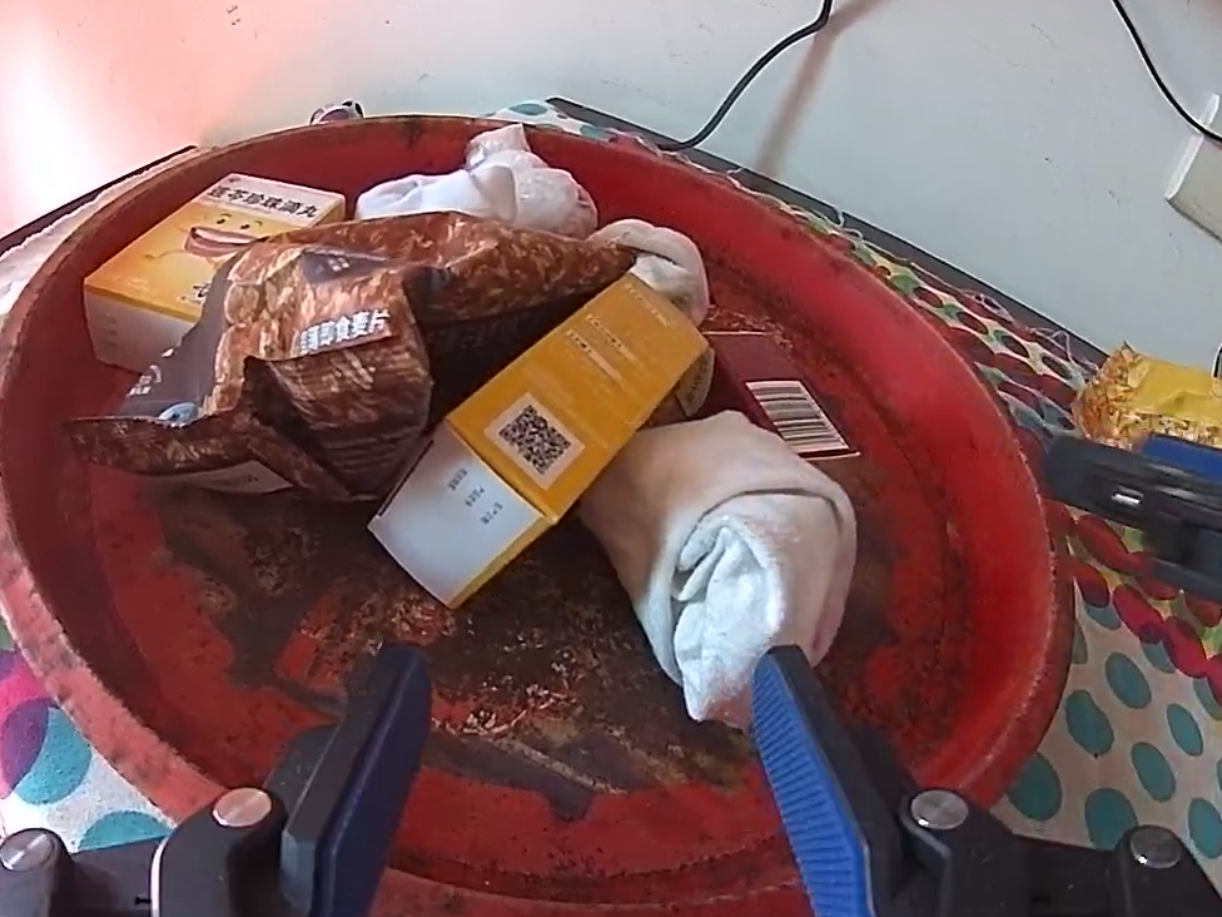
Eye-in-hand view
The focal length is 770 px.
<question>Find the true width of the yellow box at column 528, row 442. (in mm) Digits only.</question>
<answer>30</answer>
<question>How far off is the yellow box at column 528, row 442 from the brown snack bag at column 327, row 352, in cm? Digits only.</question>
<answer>4.7</answer>
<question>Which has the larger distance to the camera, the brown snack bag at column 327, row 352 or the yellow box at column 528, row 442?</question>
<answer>yellow box</answer>
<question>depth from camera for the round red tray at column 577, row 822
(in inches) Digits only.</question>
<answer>6.0</answer>
